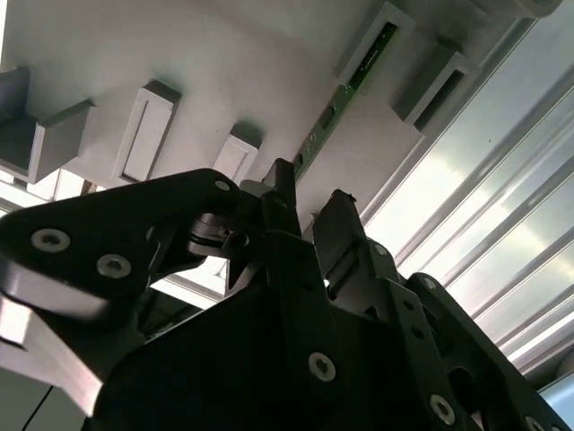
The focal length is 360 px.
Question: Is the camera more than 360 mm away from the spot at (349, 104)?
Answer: No

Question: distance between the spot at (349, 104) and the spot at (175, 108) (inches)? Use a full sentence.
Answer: A straight line from the spot at (349, 104) to the spot at (175, 108) would be 3.5 in long.

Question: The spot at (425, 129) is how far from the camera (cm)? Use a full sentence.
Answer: The estimated depth of the spot at (425, 129) from the camera is 16.3 cm.

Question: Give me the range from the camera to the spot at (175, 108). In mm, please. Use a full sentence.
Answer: From the viewpoint of this photo, the spot at (175, 108) is 181 mm away.

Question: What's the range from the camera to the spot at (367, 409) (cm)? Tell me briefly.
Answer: The depth of the spot at (367, 409) is 6.9 cm.

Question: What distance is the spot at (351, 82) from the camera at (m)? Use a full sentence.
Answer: From the viewpoint of this photo, the spot at (351, 82) is 0.160 m away.

